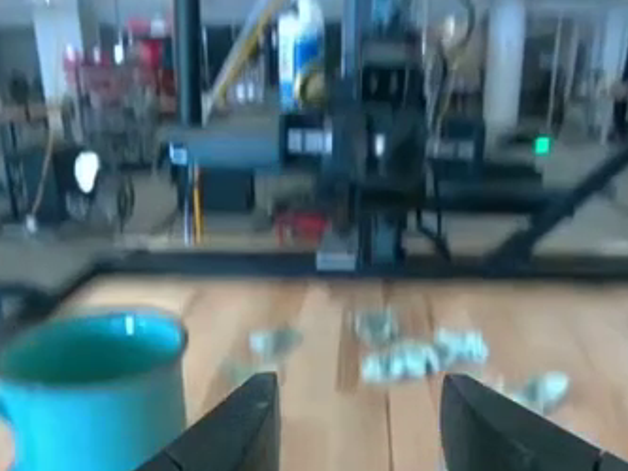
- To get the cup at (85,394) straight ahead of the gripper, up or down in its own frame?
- You'd move down.
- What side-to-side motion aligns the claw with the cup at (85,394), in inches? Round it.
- 5 in left.
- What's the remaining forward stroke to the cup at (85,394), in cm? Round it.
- It's 18 cm.
